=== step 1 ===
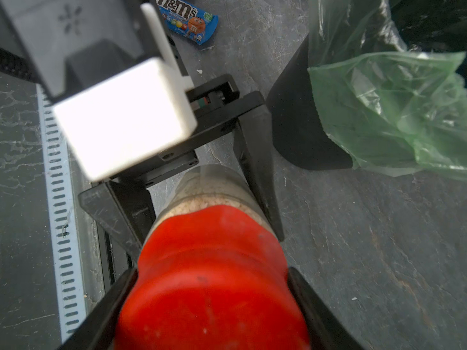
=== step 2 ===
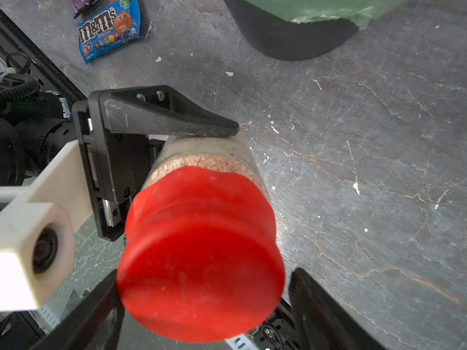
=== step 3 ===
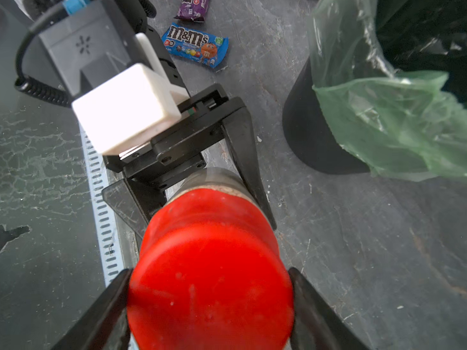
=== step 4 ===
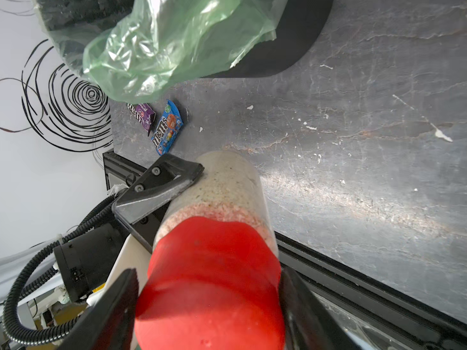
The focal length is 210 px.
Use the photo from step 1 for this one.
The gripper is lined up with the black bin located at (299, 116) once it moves 4.2 inches to the right and 0.6 inches up.
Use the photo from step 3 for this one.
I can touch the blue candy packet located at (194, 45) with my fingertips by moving 1.2 inches to the left, 3.3 inches up and 15.4 inches forward.
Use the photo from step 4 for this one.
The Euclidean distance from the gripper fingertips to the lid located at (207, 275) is 0.8 inches.
